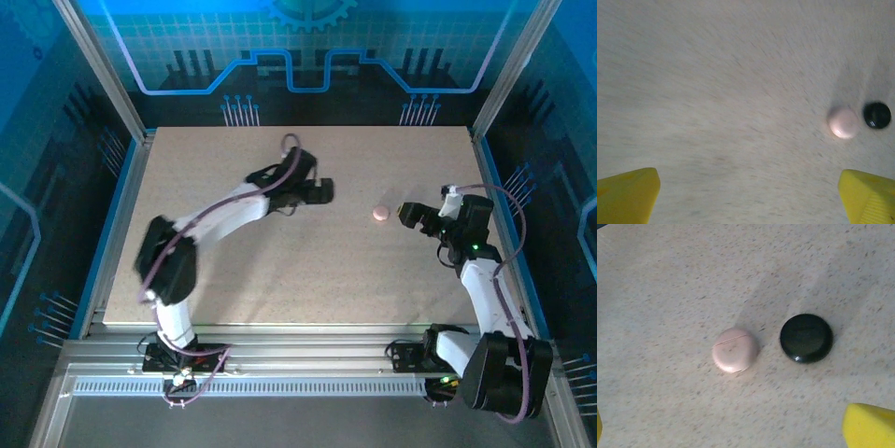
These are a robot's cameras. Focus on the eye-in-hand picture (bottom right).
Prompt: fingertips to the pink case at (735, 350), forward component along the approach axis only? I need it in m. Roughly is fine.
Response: Around 0.15 metres forward.

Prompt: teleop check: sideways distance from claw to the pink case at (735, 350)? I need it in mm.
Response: Roughly 17 millimetres to the right for the pink case at (735, 350).

